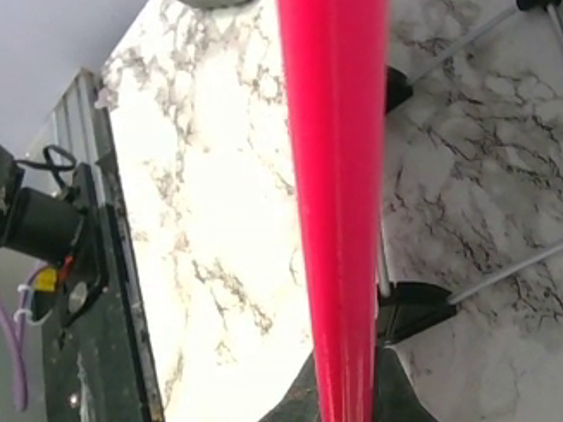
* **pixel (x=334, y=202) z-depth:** 69 mm.
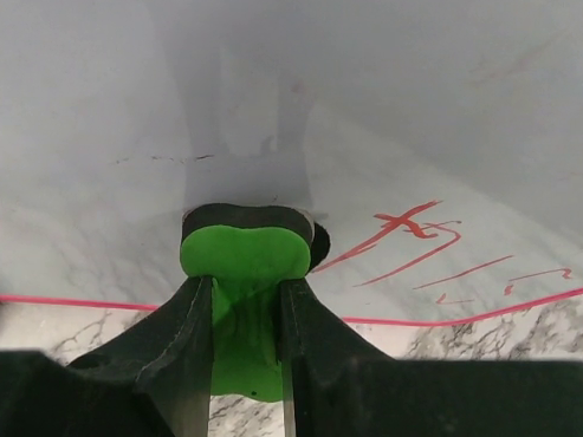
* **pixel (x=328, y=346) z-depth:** 86 mm.
